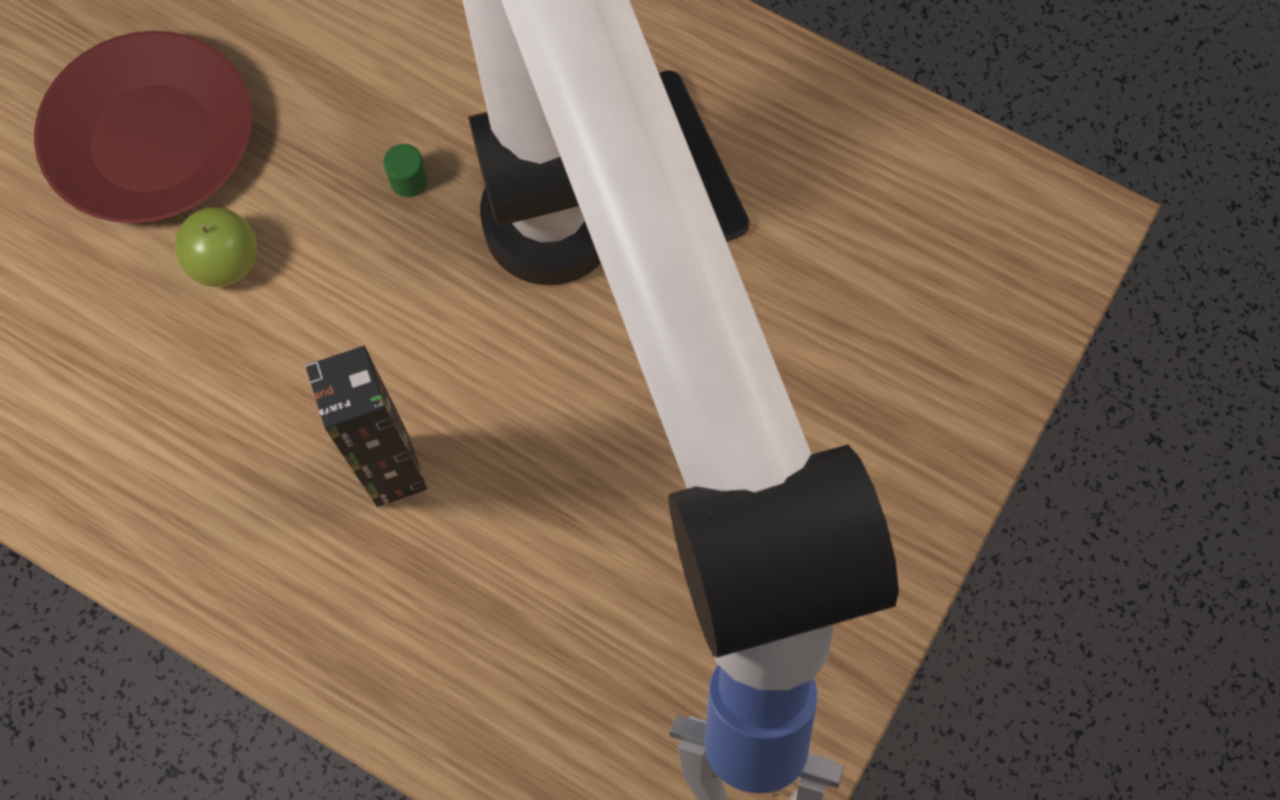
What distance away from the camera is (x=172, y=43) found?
117.8cm

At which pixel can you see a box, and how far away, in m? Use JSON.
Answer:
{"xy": [366, 425], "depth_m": 0.918}

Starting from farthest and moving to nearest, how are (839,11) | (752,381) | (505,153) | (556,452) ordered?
(839,11) > (556,452) > (505,153) > (752,381)

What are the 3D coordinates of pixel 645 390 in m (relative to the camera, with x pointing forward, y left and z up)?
(1.106, -0.004, 0.007)

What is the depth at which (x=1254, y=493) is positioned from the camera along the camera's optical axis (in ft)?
5.620

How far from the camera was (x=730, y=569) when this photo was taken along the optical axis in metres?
0.645

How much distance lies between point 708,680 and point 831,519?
1.354 ft

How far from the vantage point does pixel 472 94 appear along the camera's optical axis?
1.187 metres

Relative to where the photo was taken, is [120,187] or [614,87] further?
[120,187]

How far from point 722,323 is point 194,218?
562 millimetres

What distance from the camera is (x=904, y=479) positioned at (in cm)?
108.4

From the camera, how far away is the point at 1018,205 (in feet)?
3.790

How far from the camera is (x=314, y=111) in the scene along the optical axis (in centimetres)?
118.2

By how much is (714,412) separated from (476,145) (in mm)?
417

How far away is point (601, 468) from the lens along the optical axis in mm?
1087

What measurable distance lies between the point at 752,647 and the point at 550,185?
44.4 centimetres

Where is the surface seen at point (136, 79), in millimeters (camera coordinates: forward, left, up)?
(1183, 402, 256)

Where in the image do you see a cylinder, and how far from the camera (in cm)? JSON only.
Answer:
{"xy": [405, 170], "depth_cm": 112.7}

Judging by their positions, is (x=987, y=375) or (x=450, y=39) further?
(x=450, y=39)
